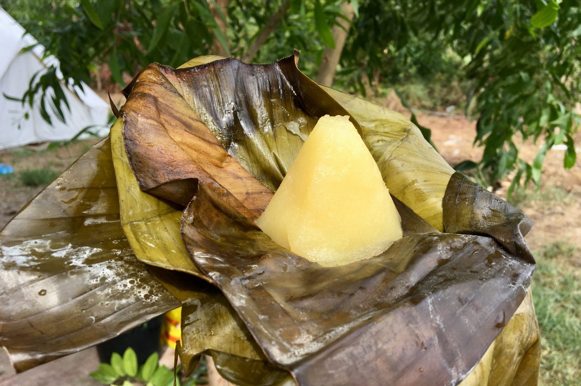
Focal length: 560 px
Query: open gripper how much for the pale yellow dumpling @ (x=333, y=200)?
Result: 9.0 centimeters
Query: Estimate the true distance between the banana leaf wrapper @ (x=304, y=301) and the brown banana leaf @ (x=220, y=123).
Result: 16.5 centimeters
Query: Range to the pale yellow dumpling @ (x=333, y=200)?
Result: 33.6 centimeters
